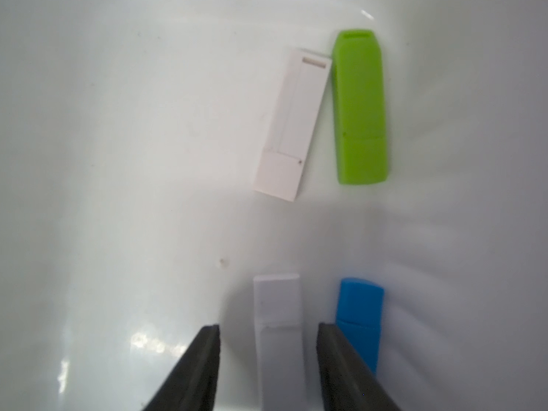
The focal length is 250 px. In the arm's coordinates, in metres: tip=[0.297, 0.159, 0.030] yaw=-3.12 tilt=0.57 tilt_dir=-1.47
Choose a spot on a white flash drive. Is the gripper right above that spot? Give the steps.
White flash drive: at (276, 306)
Spot straight below the gripper: (261, 334)
Offset right in the image ≈ 0.006 m
Offset up in the image ≈ 0.011 m
Image right, in the arm's axes = (cos(yaw), sin(yaw)) = (cos(-3.12), sin(-3.12)) = (-1.000, -0.022)
Image up, in the arm's axes = (-sin(yaw), cos(yaw)) = (0.022, -1.000)
Move = offset right * image right + offset up * image up = 0.006 * (-1.000, -0.022) + 0.011 * (0.022, -1.000) = (-0.006, -0.011) m
Target = tip + move = (0.297, 0.159) + (-0.006, -0.011) = (0.291, 0.148) m
Length of the move = sqrt((-0.006)^2 + (-0.011)^2) = 0.013 m
Lined up (within 0.02 m)? 0.013 < 0.02, so yes
